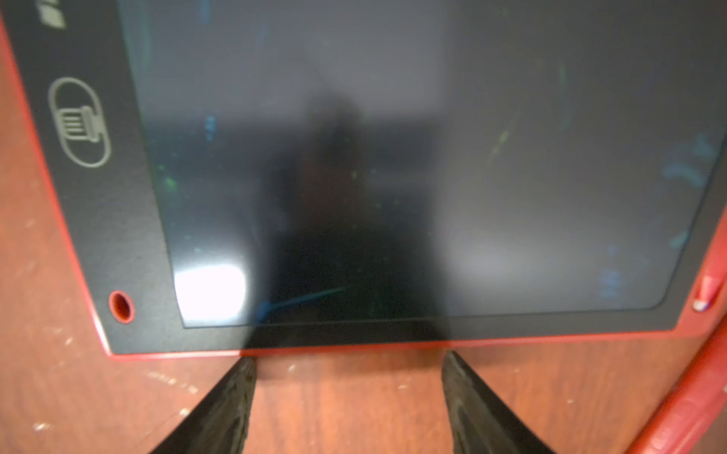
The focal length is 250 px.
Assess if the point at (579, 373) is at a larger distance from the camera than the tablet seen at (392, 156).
Yes.

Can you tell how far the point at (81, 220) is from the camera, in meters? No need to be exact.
The point at (81, 220) sits about 0.07 meters away.

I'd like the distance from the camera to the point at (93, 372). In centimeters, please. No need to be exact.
About 9 centimeters.

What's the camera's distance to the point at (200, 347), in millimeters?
Its depth is about 87 millimeters.

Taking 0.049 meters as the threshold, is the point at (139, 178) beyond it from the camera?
Yes.

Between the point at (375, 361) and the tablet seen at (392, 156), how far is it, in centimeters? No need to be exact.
I'd say 7 centimeters.

